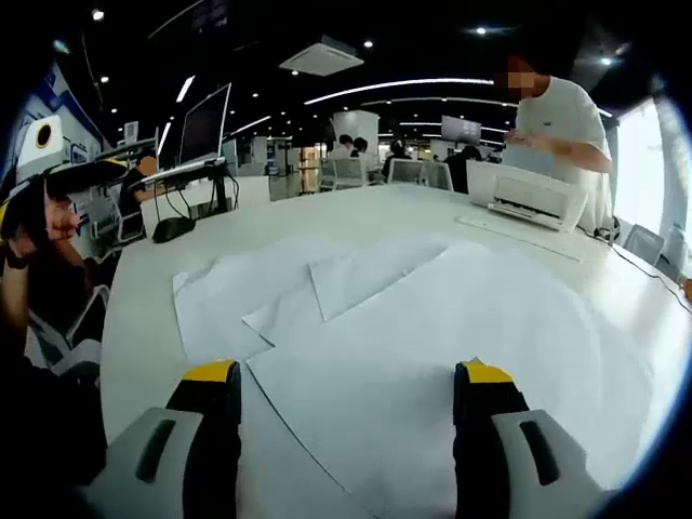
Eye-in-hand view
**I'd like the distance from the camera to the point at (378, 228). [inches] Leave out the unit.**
14.2

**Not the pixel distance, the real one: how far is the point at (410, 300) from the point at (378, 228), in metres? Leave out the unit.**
0.200

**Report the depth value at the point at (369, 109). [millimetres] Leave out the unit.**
4720

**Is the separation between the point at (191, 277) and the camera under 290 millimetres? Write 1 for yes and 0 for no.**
1

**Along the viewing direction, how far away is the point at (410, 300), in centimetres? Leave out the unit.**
17.8

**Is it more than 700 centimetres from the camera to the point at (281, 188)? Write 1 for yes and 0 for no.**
0

